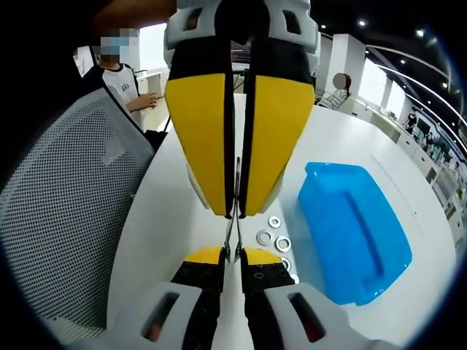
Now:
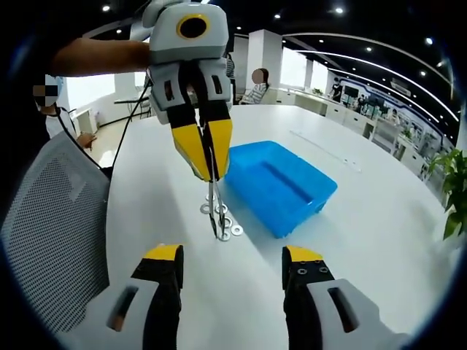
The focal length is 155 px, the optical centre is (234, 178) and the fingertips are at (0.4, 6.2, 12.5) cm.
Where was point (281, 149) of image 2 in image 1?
[371, 183]
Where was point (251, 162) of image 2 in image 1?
[334, 187]
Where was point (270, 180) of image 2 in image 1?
[348, 221]
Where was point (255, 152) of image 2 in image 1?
[343, 175]
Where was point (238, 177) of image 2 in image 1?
[314, 203]
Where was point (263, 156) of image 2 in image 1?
[349, 184]
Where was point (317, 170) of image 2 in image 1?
[399, 225]
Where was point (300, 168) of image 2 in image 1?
[383, 216]
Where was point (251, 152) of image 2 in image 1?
[338, 174]
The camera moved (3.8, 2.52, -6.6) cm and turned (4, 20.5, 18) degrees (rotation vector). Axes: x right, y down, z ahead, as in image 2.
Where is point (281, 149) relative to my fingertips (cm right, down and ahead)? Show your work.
Same point in image 1: (371, 183)
Lens distortion: too large to triangulate
Estimated depth ≈ 28.8 cm
Right of the camera ≈ 9.1 cm
Down from the camera ≈ -5.6 cm
Offset = (right, down, depth) − fingertips = (9.1, -5.6, 28.8) − (0.4, 6.2, 12.5) = (8.7, -11.8, 16.3) cm
Would the fingertips close on that exact spot? no
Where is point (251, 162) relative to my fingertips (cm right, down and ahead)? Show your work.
Same point in image 1: (334, 187)
Lens distortion: too large to triangulate
Estimated depth ≈ 30.4 cm
Right of the camera = (x − centre x) × depth ÷ focal length = (251 − 234) × 30.4 ÷ 155 = 3.3 cm
Down from the camera = (y − centre y) × depth ÷ focal length = (162 − 178) × 30.4 ÷ 155 = -3.1 cm
Offset = (right, down, depth) − fingertips = (3.3, -3.1, 30.4) − (0.4, 6.2, 12.5) = (2.9, -9.3, 17.9) cm
Would the fingertips close on that exact spot? no
